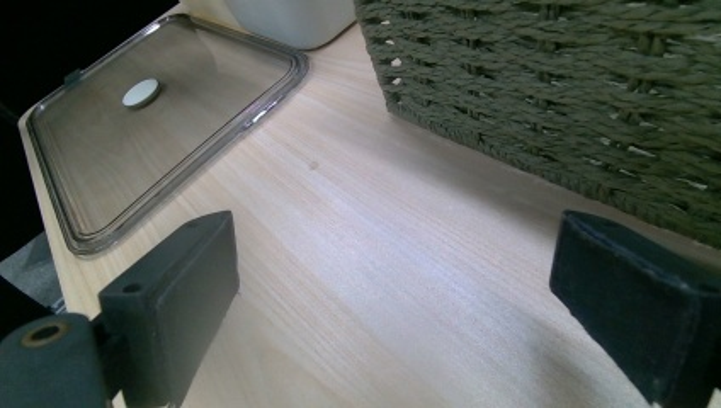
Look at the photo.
Question: How far is pixel (x=645, y=121) from where the picture was taken?
Answer: 0.106 m

Question: Tell me the distance between pixel (x=283, y=198) and pixel (x=560, y=131).
Answer: 0.134 m

Question: Could you estimate how far pixel (x=334, y=155) is from the camera?
Answer: 0.206 m

Question: How far off is pixel (x=560, y=131) from whoever took this picture?
Answer: 0.131 m

Question: how far away is pixel (x=283, y=198) from the camera in this shot
Answer: 0.200 m

Question: If I'm looking through this camera, how far away is pixel (x=611, y=390)?
Answer: 0.107 m

Question: Give the depth of pixel (x=415, y=288) relative to the camera.
Answer: 0.145 m

Question: Along the viewing direction, how far away is pixel (x=524, y=250)?
Answer: 0.139 m

